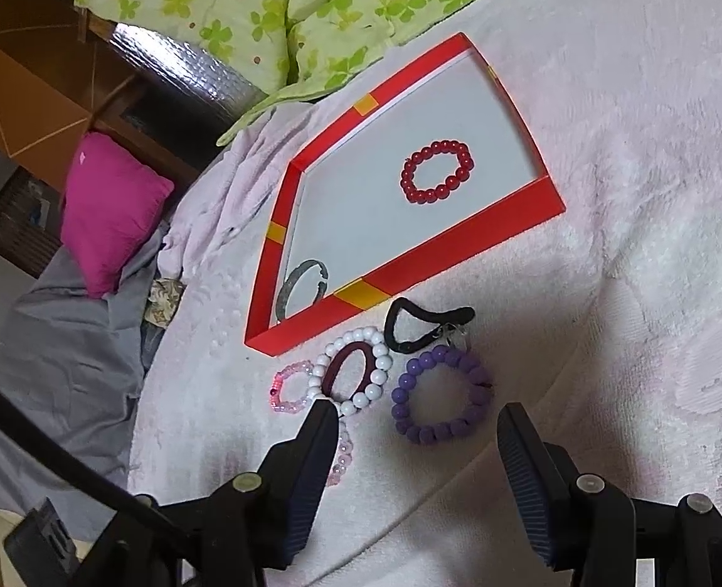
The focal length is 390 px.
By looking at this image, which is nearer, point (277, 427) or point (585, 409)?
point (585, 409)

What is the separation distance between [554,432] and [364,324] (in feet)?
0.499

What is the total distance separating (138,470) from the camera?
1.793 feet

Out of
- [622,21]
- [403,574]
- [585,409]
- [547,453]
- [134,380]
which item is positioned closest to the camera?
[547,453]

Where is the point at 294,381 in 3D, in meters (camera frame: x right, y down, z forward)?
(-0.054, 0.070, 0.301)

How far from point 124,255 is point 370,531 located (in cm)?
94.7

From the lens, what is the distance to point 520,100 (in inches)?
10.28

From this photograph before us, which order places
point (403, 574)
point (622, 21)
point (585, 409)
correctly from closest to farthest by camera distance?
1. point (585, 409)
2. point (403, 574)
3. point (622, 21)

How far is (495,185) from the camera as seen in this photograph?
232 mm

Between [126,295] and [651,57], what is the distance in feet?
3.261

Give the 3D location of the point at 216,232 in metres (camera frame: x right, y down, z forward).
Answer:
(-0.279, -0.116, 0.698)

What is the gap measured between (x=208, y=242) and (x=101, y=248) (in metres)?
0.380

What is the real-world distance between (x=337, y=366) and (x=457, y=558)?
0.151m

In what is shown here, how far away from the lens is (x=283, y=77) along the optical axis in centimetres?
84.5

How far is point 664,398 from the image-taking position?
0.373 ft

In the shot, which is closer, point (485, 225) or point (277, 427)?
point (485, 225)

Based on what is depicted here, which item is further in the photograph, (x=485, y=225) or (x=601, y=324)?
(x=485, y=225)

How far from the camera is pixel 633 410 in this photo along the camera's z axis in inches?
4.78

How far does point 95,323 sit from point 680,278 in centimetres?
106.5

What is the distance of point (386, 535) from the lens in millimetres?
180

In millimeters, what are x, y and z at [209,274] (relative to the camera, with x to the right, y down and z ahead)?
(-273, -36, 653)

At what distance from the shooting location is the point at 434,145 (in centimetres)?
28.6

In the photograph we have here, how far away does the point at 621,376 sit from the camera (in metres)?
0.131
